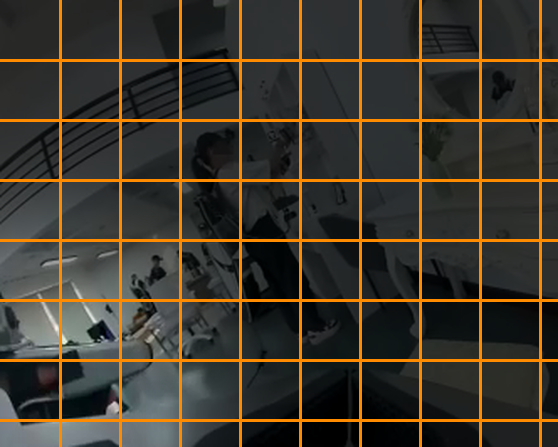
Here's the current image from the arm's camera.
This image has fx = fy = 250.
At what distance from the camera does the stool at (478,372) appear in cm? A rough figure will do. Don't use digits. forty-two centimetres
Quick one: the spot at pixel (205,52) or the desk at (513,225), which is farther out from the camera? the spot at pixel (205,52)
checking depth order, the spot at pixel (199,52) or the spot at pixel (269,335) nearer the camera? the spot at pixel (269,335)
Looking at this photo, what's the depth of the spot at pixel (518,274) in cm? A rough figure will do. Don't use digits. forty-five centimetres
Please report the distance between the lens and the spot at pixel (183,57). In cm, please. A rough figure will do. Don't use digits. three hundred eighty-three centimetres
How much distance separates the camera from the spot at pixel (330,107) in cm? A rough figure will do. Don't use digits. one hundred sixty-six centimetres
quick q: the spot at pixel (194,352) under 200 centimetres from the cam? nope
